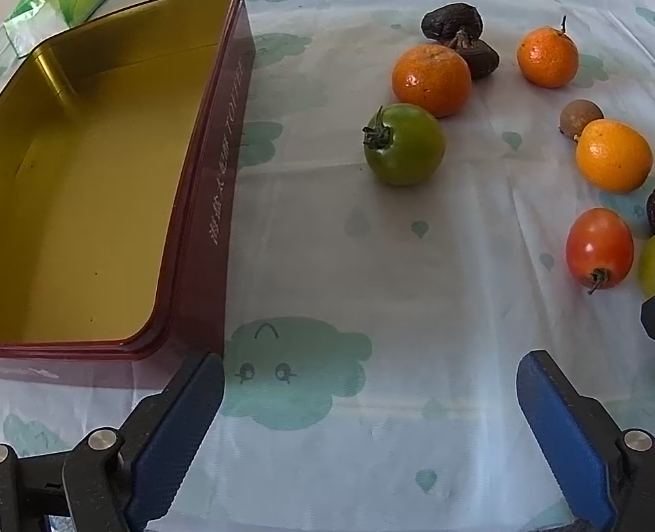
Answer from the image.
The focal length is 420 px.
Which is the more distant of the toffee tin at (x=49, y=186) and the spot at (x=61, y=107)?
the spot at (x=61, y=107)

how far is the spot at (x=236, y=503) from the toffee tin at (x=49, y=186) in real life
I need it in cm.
21.2 centimeters

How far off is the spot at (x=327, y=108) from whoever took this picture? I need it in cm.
21.7 centimeters

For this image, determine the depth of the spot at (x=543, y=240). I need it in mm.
165 millimeters

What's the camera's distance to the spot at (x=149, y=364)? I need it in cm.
12.3 centimeters

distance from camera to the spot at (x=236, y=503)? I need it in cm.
13.1 centimeters

